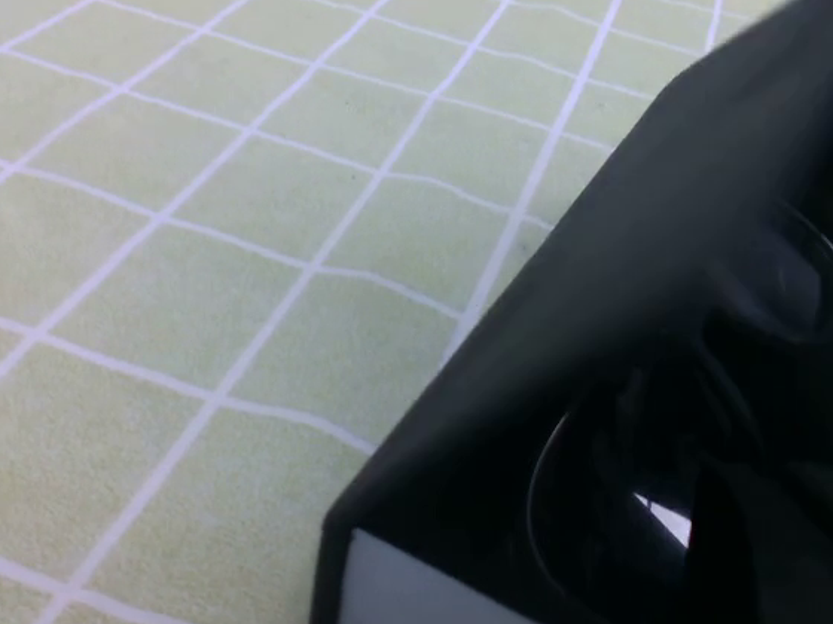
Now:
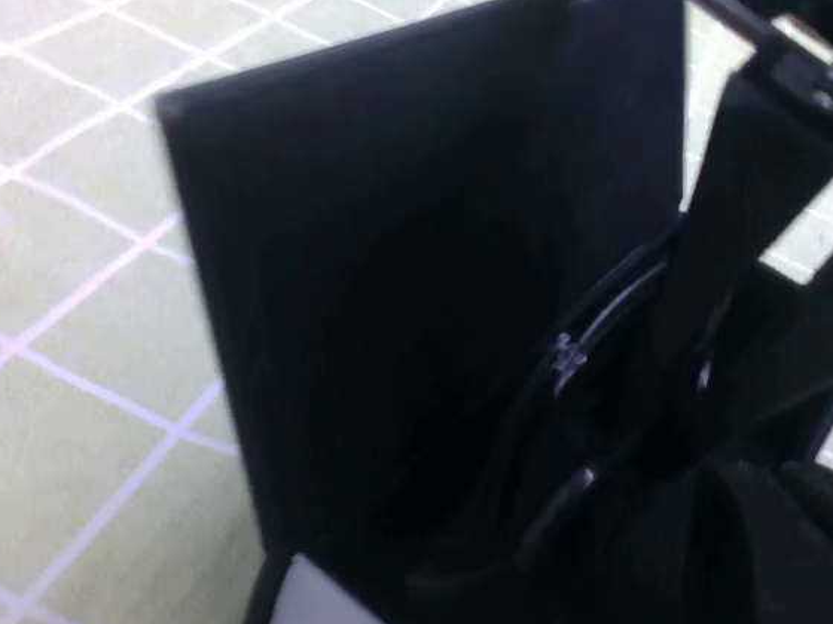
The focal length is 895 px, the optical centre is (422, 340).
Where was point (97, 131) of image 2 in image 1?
[99, 116]
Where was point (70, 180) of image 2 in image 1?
[76, 166]
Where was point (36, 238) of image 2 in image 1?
[47, 226]
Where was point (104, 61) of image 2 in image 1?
[99, 49]
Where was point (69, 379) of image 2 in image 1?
[95, 359]
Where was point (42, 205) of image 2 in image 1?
[50, 194]
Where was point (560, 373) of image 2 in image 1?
moved
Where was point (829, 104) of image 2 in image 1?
moved
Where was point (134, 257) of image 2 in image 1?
[150, 233]
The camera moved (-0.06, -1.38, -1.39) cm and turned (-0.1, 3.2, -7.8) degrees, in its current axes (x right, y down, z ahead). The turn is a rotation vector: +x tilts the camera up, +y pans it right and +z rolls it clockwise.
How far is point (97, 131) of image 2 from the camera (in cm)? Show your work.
Same point in image 1: (99, 116)
Lens distortion: small
Corrected for the turn = (99, 116) rotated by (0.1, -3.2, 7.8) degrees = (76, 63)
Shift in y = 63 - 131 = -68 px
Pixels from centre = 63 - 340 = -277 px
Depth = (focal length · move down - pixels from centre · move ahead) / shift = (895 · (-1.38) - (-277) · (-1.39)) / (-68) = (-1235.1 - 385.03) / (-68) = -1620.13 / (-68) = 23.8 cm
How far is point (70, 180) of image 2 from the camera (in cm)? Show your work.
Same point in image 1: (76, 166)
Lens distortion: small
Corrected for the turn = (76, 166) rotated by (0.1, -3.2, 7.8) degrees = (45, 111)
Shift in y = 111 - 180 = -69 px
Pixels from centre = 111 - 340 = -229 px
Depth = (focal length · move down - pixels from centre · move ahead) / shift = (895 · (-1.38) - (-229) · (-1.39)) / (-69) = (-1235.1 - 318.31) / (-69) = -1553.41 / (-69) = 22.5 cm
